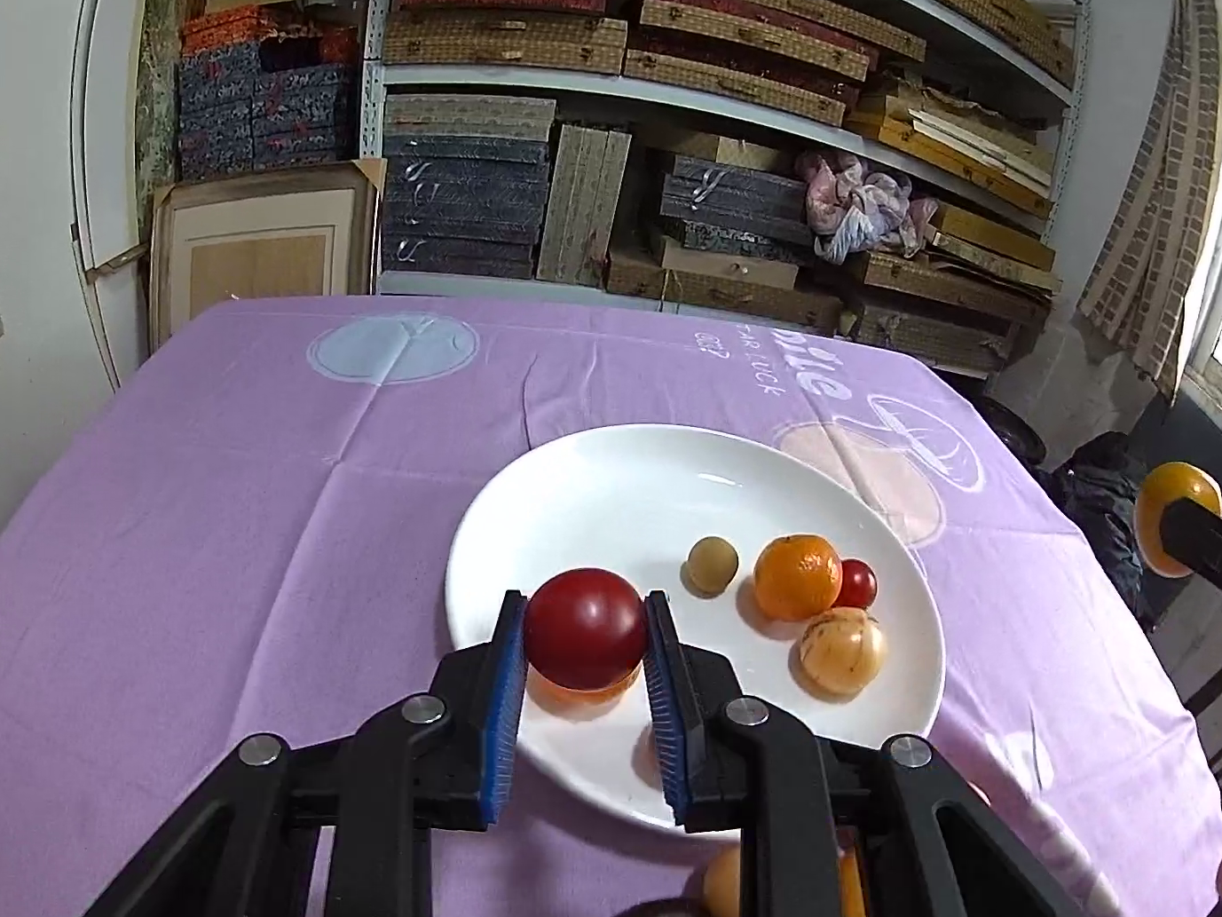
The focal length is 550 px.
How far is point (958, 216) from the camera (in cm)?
106.6
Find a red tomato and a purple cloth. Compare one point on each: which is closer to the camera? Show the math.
Red tomato: at (586, 631), depth: about 10.6 cm
Purple cloth: at (226, 563), depth: about 26.0 cm
Comparison: 10.6 < 26.0
Closer to the camera: red tomato
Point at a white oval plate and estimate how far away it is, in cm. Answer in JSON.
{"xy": [620, 499], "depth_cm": 33.0}
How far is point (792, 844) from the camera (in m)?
0.051
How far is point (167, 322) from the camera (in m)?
1.064
